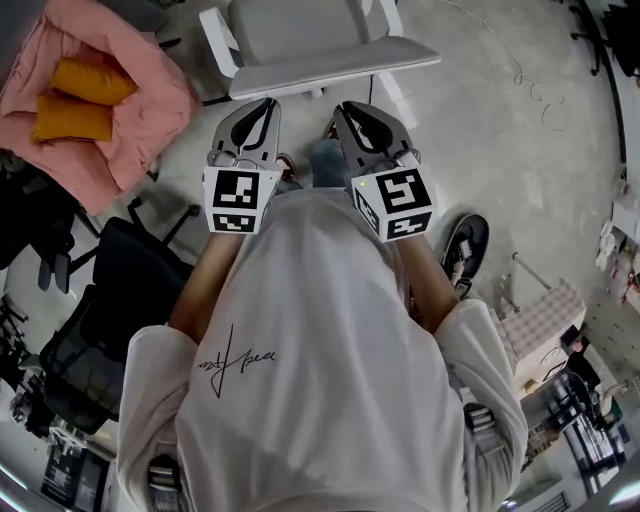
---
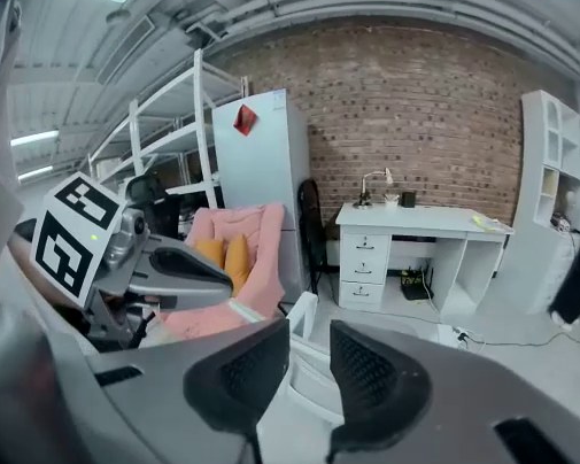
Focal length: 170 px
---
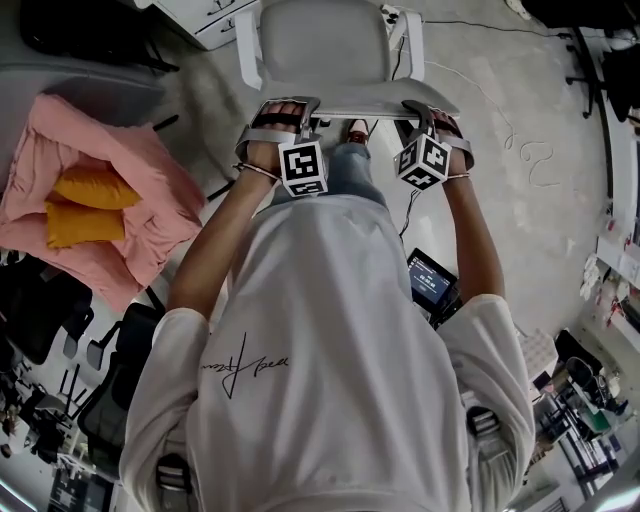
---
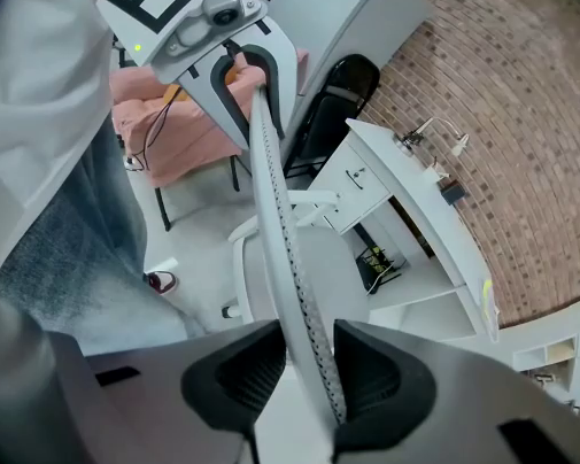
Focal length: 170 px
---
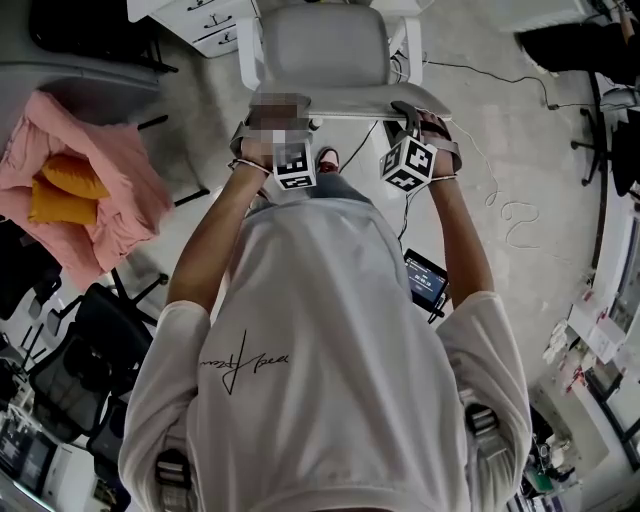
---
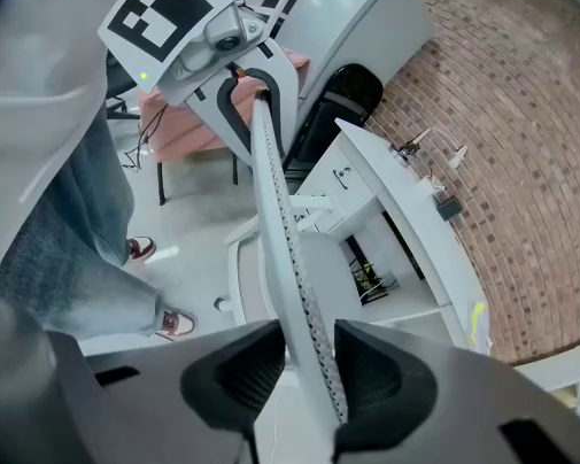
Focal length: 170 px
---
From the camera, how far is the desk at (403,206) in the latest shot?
54.0 centimeters
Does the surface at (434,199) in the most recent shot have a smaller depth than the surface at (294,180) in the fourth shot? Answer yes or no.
yes
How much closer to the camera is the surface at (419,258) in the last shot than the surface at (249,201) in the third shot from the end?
65.1 centimeters
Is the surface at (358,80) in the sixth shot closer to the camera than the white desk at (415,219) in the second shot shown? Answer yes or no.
yes
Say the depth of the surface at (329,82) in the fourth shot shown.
64.9 centimeters
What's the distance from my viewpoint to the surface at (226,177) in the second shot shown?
115.0 centimeters
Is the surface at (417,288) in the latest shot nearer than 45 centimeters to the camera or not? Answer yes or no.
no
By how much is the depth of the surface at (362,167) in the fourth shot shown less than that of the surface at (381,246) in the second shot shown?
32.5 centimeters
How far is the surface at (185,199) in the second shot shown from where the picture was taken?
152.2 centimeters
